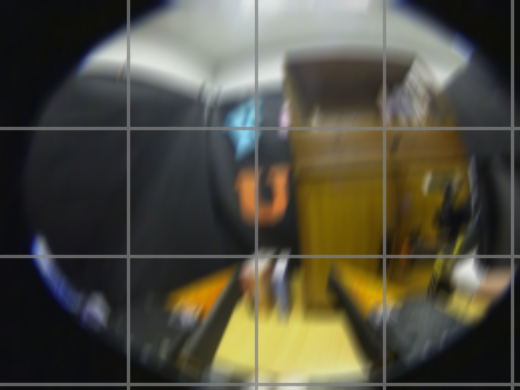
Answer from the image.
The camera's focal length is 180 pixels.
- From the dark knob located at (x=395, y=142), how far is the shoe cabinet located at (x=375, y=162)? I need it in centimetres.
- Best guess: 8.2 cm.
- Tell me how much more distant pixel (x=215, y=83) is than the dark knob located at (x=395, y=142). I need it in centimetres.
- Something like 98.5 cm.
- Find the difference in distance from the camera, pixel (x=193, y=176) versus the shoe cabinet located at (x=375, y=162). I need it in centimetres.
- Roughly 53.1 cm farther from the camera.
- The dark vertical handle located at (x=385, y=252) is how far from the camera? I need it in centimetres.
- Looks like 34.3 cm.
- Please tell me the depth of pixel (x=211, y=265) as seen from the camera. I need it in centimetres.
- That's 88.3 cm.
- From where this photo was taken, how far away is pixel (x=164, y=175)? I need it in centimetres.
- It's roughly 74.3 cm from the lens.
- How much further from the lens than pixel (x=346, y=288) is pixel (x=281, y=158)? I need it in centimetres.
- 80.2 cm farther.
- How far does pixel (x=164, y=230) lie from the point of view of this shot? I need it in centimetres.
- 70.9 cm or so.
